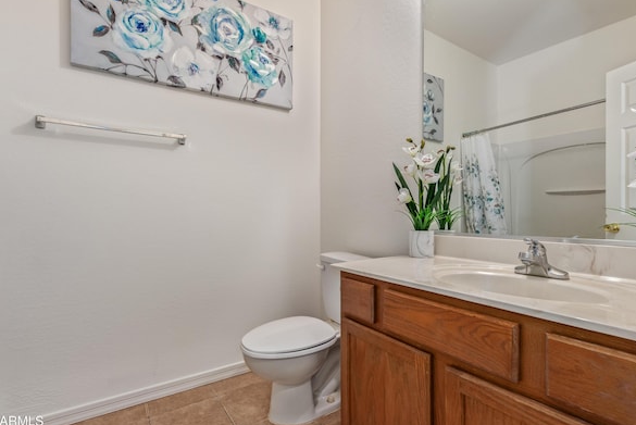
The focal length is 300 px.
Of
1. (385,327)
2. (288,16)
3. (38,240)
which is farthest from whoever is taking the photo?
(288,16)

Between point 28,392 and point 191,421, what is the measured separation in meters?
0.71

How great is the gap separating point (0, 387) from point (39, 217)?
728 mm

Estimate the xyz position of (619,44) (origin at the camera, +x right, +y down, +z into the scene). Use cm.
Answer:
(93, -52, 95)

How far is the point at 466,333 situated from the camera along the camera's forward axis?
77 cm

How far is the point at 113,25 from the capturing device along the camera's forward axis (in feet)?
4.75

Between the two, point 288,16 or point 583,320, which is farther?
point 288,16

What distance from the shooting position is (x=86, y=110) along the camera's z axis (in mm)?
1427

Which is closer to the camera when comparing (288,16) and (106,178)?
(106,178)

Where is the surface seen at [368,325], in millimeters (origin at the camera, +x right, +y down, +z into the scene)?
(176, 401, 1082)

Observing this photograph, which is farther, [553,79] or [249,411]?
[249,411]

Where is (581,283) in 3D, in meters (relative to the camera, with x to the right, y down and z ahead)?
(0.76, 0.20, 0.89)

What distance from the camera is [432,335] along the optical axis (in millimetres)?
851

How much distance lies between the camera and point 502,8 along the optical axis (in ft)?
4.10

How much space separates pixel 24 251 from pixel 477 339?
5.83 feet

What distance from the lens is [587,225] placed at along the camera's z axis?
3.32 feet

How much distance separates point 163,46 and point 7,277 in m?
1.30

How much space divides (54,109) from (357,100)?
1535mm

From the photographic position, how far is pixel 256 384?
68.8 inches

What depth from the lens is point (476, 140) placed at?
1.32m

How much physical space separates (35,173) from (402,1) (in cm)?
194

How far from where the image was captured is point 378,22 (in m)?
1.70

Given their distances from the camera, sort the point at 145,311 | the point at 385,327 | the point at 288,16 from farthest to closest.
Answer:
1. the point at 288,16
2. the point at 145,311
3. the point at 385,327
